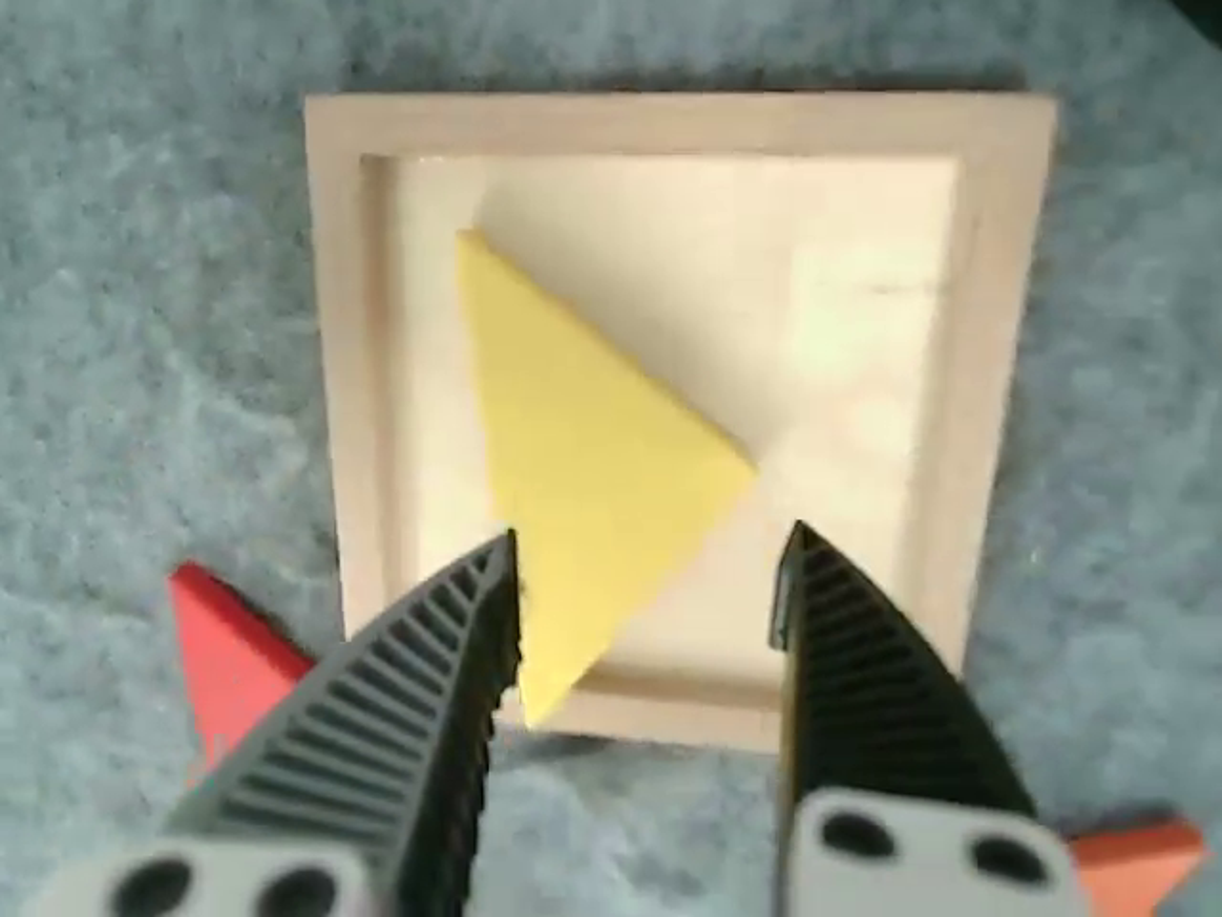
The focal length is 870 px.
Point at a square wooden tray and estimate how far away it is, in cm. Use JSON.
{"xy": [993, 344], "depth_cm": 13.9}
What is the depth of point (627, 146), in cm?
13.6
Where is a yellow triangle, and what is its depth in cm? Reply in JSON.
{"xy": [594, 461], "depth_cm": 15.4}
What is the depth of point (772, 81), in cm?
13.5
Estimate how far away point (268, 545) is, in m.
0.17
